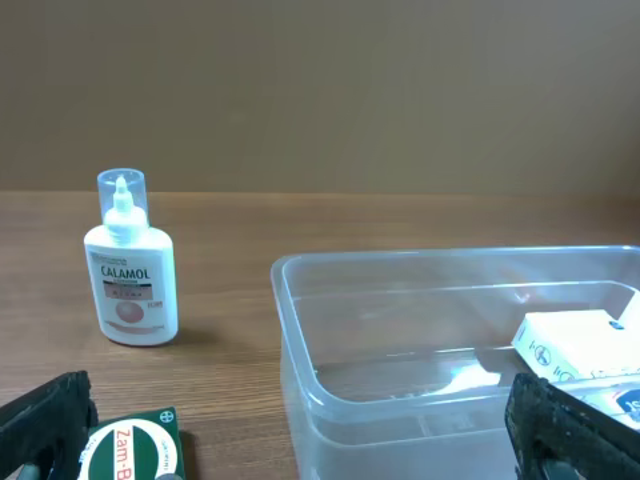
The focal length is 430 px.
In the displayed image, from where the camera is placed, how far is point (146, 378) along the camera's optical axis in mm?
311

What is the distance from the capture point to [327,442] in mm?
199

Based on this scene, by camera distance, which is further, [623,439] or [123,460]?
[123,460]

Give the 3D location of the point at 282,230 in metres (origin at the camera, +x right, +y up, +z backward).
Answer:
(-0.048, 0.012, -0.537)

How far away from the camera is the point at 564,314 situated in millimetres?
370

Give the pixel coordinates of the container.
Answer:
[302, 447]

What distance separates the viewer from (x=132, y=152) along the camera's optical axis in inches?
22.24

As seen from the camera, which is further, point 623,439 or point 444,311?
point 444,311

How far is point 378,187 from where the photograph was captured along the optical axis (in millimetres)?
669

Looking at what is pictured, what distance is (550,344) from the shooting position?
338 millimetres

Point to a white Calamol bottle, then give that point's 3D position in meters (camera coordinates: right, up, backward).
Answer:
[131,272], at (-0.133, -0.023, -0.298)

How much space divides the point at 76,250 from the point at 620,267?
20.23 inches

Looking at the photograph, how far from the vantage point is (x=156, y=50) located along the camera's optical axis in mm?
511

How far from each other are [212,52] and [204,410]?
16.57 inches

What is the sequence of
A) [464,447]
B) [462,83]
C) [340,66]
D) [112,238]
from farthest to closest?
[462,83], [340,66], [112,238], [464,447]

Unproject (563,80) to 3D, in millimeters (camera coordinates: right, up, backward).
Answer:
(355, 233, -644)

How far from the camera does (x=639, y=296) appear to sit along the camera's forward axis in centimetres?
36.2

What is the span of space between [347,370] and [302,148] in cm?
35.9

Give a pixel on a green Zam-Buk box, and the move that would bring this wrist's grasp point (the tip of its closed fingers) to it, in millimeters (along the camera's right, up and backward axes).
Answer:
(135, 455), offset (-96, -84, -135)

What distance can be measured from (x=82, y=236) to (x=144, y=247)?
232 mm
